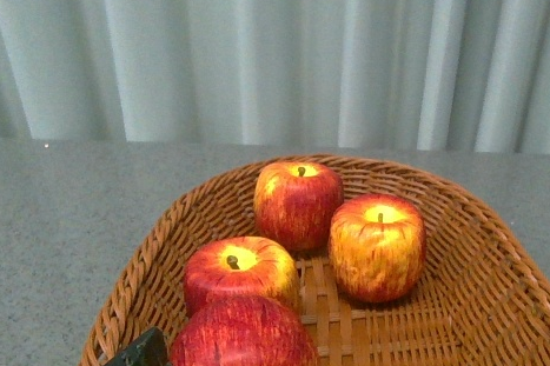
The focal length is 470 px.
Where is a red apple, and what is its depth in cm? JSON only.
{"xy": [298, 197], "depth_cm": 34.1}
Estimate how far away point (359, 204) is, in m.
0.326
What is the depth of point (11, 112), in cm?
68.5
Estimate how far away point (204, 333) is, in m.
0.200
